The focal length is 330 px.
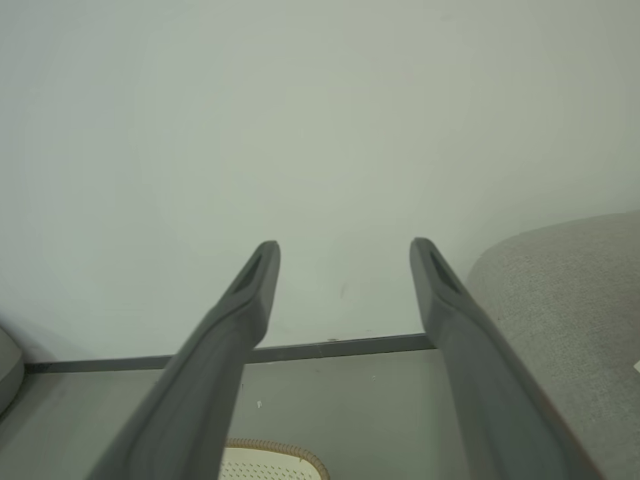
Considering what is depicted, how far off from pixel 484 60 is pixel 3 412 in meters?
1.433

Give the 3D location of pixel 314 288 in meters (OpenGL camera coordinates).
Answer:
(-0.010, -0.098, -0.673)

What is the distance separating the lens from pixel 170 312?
31.44 inches

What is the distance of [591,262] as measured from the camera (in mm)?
309

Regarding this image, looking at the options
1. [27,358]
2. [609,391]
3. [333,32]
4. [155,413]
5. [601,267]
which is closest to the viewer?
[155,413]

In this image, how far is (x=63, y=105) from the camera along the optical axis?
56.4 centimetres

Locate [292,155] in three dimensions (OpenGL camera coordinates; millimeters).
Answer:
(-43, 137, -533)

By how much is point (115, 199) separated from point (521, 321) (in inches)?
27.43

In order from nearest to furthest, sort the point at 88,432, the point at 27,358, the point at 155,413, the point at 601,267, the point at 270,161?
the point at 155,413 < the point at 601,267 < the point at 270,161 < the point at 88,432 < the point at 27,358

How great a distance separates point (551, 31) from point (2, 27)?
0.803 metres

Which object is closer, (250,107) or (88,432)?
(250,107)

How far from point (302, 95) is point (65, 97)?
0.413 metres

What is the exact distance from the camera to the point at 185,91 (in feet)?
1.687

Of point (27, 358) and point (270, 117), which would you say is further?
point (27, 358)

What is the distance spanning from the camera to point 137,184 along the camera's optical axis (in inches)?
24.40

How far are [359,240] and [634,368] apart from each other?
0.412 m

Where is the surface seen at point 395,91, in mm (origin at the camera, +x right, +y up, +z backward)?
(105, 206, -454)

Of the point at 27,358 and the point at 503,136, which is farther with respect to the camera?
the point at 27,358

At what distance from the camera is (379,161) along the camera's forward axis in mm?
511

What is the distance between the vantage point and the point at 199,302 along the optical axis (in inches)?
29.83

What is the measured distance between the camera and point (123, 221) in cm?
67.3

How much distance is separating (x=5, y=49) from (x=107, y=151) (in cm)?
22.0

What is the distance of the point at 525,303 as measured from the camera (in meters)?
0.314
